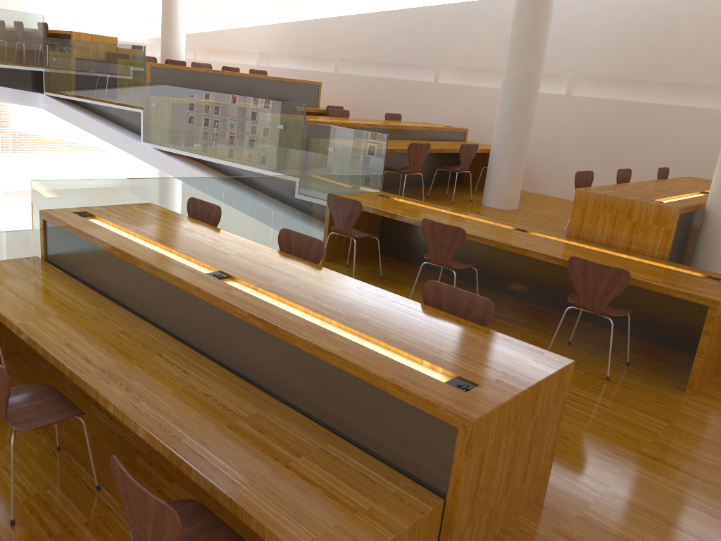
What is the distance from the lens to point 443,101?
9.76 m

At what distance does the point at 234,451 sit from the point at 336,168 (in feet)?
15.0

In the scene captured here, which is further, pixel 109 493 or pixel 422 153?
pixel 422 153

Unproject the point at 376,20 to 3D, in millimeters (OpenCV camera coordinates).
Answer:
(264, -4173, 10411)

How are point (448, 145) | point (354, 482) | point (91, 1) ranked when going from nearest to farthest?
1. point (354, 482)
2. point (448, 145)
3. point (91, 1)

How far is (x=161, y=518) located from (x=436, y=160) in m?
7.25

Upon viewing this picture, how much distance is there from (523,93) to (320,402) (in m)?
5.51

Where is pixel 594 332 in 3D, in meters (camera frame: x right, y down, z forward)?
(1.74, 0.46, 4.64)

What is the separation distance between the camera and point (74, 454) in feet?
9.99

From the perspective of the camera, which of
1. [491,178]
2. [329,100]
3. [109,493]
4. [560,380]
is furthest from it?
[329,100]

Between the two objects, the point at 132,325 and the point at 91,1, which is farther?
the point at 91,1

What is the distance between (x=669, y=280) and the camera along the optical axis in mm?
3894

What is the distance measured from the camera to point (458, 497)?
2001 mm

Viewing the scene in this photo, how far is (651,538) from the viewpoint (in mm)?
2418

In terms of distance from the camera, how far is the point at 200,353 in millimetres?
2884

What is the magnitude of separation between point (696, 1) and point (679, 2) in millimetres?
192

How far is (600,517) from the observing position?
8.23ft

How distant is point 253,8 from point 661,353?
431 inches

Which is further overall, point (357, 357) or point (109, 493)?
point (109, 493)

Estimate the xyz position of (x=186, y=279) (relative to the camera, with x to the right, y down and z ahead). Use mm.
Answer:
(-814, 41, 2915)

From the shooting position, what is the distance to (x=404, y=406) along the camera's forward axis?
2116mm

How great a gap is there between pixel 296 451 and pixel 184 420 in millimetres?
447

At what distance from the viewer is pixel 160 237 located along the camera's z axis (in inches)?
141
